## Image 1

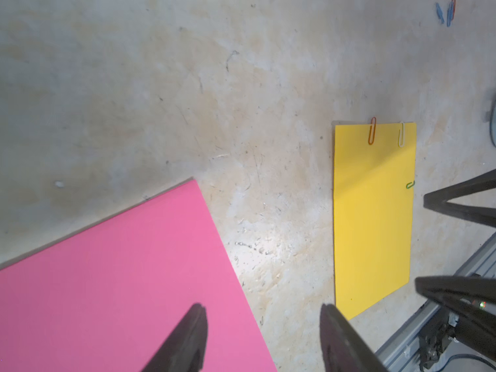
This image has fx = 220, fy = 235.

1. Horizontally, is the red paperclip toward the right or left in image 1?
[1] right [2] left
1
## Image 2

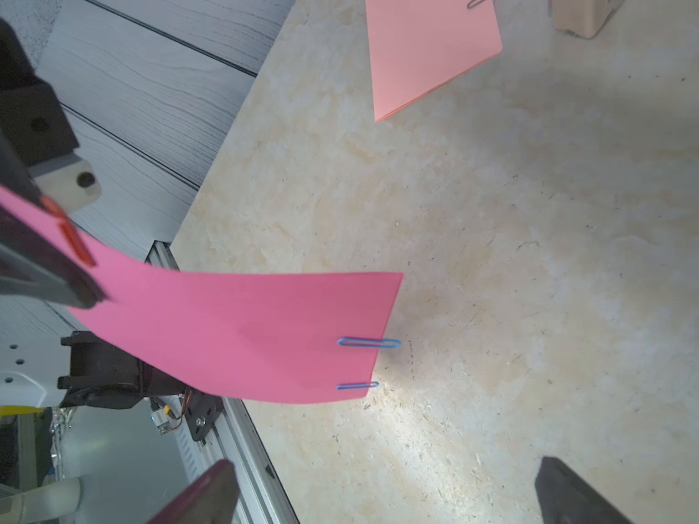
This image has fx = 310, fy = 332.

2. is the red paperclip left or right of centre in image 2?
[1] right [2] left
2
